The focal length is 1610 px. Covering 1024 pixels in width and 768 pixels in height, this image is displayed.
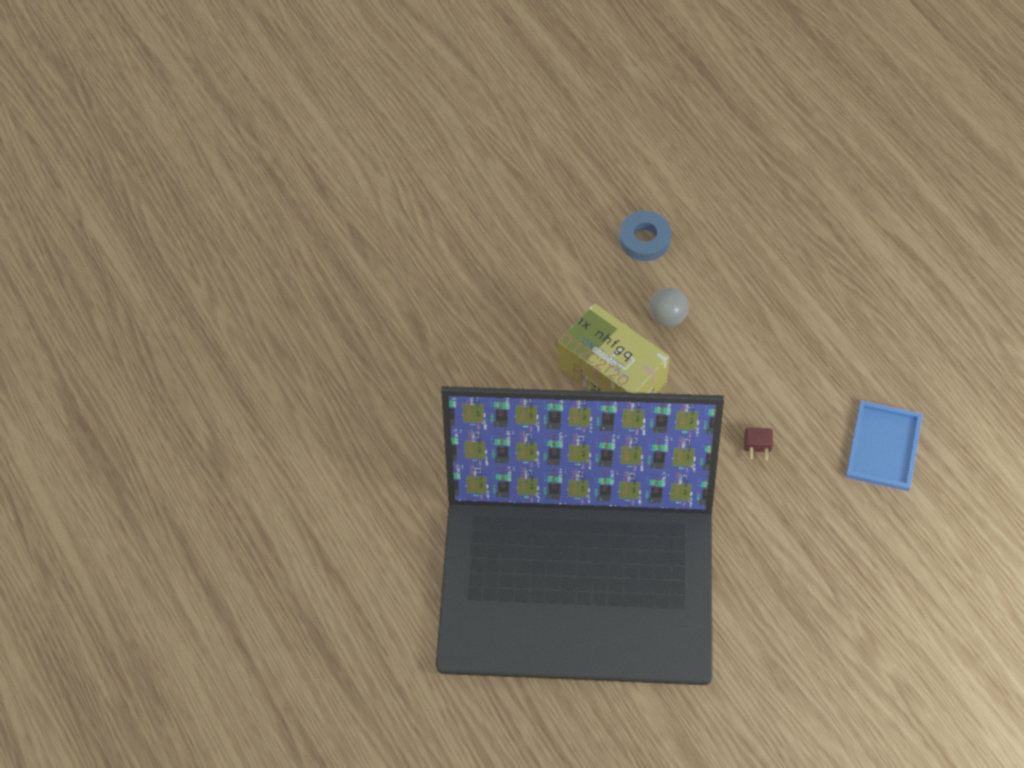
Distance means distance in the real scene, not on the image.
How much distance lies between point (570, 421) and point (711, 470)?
188mm

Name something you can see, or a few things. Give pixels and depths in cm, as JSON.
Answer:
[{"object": "tray", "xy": [884, 446], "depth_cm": 205.7}]

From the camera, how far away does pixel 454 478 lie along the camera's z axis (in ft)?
6.54

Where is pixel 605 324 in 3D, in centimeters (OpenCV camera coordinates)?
(12.0, -7.7, 207.9)

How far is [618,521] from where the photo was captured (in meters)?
2.01

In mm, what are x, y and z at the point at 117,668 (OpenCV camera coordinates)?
(-477, 344, 1953)

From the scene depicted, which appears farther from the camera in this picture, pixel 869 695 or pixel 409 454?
pixel 409 454

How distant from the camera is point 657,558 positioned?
6.508 ft

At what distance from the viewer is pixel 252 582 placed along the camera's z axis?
2000 mm

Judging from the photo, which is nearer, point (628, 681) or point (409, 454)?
point (628, 681)

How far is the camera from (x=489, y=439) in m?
1.94

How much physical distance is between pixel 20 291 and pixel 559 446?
808 millimetres

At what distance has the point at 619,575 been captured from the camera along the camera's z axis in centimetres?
197.5

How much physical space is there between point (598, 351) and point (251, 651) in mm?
571

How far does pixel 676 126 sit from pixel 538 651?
81.4 centimetres

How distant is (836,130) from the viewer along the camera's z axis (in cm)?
230.2

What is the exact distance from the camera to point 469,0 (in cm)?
244.1
